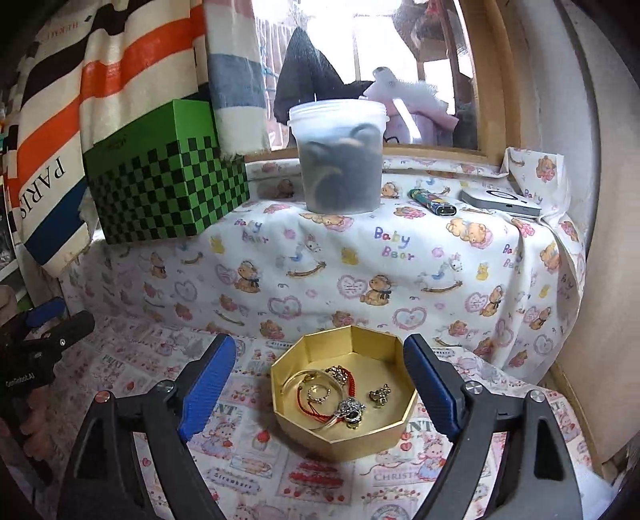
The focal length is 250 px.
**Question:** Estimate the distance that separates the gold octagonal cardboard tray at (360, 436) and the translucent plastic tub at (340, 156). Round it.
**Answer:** 8 in.

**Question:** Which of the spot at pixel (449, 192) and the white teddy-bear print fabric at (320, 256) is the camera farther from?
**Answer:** The spot at pixel (449, 192).

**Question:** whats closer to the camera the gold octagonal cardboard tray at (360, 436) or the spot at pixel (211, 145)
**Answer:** The gold octagonal cardboard tray at (360, 436).

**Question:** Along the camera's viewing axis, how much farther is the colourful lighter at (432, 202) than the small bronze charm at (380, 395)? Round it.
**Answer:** 1 in.

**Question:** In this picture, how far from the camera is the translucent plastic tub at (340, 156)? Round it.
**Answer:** 8 in.

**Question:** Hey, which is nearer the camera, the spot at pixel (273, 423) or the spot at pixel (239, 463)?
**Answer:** The spot at pixel (239, 463).

